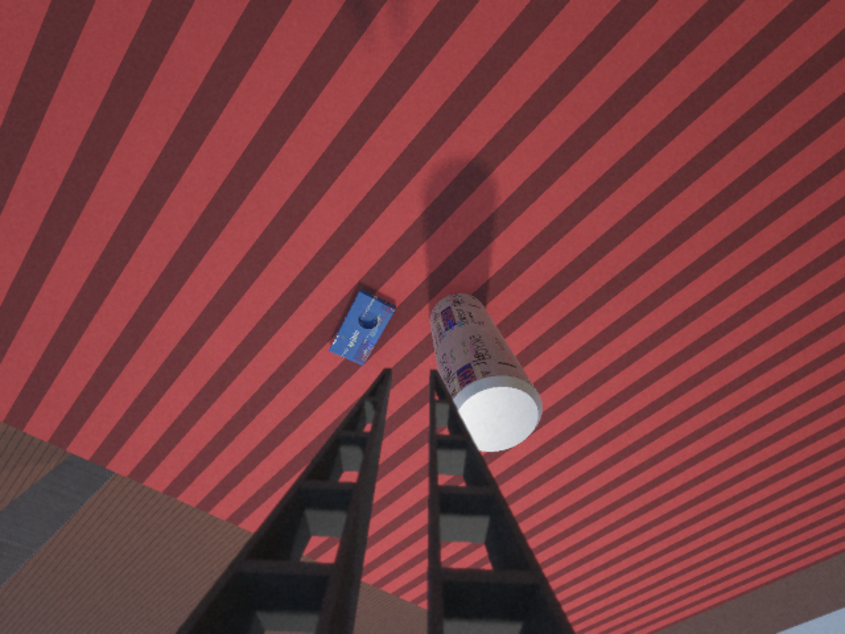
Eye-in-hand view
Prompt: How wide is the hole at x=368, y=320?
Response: 0.7 inches.

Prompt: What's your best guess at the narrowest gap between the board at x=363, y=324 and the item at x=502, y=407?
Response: 1.3 inches.

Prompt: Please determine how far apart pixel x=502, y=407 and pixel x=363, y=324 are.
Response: 6.3 inches.

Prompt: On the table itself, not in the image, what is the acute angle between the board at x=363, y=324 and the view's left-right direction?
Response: 60 degrees.

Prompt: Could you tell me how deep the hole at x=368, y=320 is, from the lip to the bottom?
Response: 0.3 inches.

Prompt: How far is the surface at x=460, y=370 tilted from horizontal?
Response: 90 degrees.

